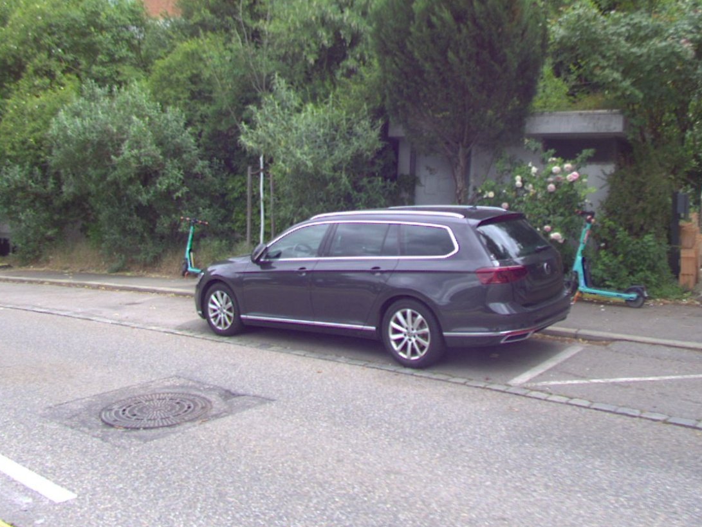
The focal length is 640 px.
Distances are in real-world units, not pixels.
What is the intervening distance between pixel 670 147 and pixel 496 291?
567 centimetres

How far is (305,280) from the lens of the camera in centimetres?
683

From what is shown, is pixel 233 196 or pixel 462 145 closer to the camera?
pixel 462 145

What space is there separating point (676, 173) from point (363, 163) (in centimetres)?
467

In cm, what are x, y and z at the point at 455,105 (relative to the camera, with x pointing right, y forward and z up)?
(149, 903, 218)

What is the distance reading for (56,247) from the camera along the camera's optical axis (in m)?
16.5

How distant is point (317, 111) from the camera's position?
449 inches

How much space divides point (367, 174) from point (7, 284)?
28.5ft

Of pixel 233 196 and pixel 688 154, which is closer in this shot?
pixel 688 154

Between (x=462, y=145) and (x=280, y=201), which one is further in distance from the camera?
(x=280, y=201)

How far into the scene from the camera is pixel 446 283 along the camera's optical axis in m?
5.86

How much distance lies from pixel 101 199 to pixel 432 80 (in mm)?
8455

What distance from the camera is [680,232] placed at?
9678 mm

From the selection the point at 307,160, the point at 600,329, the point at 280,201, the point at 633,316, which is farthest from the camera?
the point at 280,201

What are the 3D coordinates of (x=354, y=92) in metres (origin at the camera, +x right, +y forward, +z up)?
(0.06, 11.25, 2.96)

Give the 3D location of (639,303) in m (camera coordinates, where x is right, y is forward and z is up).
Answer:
(3.66, 8.23, -0.48)

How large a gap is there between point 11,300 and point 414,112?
7983 mm

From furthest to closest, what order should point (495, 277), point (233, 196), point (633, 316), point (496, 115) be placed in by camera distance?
1. point (233, 196)
2. point (496, 115)
3. point (633, 316)
4. point (495, 277)

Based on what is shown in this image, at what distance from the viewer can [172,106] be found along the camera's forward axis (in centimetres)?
1395

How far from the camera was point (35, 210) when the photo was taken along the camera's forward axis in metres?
16.6

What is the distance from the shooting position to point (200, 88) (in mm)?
14419

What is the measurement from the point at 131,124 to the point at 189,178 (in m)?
2.07

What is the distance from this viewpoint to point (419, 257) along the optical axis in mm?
6011
